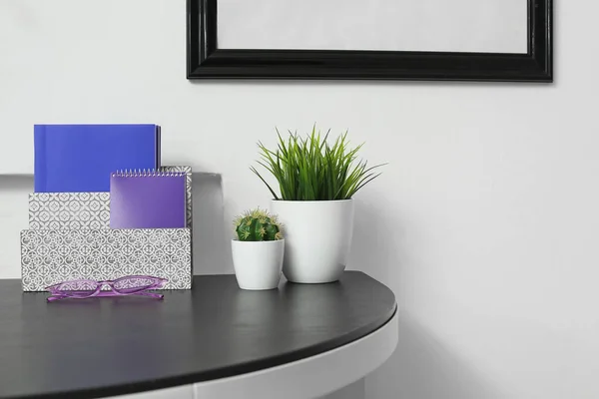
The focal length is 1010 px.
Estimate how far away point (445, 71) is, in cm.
140.4
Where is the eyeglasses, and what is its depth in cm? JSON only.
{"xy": [112, 284], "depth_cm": 118.2}
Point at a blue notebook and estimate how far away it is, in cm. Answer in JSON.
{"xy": [91, 155], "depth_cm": 125.8}
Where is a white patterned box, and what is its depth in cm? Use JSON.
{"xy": [105, 256], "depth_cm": 119.1}
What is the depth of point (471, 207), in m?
1.43
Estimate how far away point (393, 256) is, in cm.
142.3
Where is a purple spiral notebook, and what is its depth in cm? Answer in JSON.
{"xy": [147, 199], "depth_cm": 121.0}
